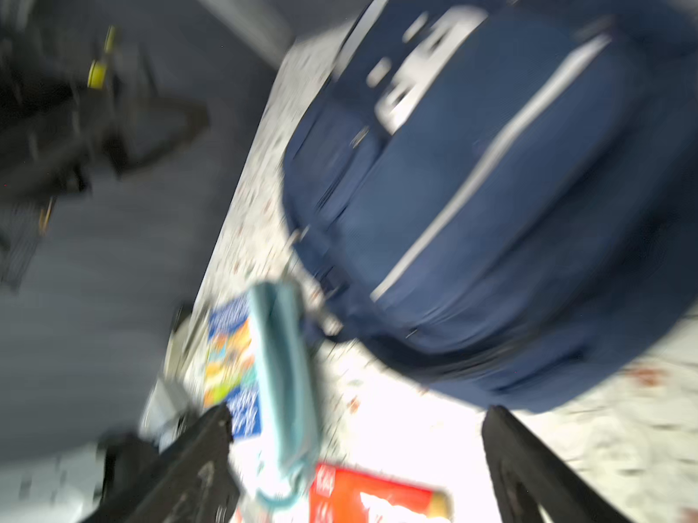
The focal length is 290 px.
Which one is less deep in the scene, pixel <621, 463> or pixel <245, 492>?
pixel <621, 463>

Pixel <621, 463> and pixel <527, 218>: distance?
16.1 cm

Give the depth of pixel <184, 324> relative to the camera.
58.2 cm

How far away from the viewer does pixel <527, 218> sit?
20.4 cm

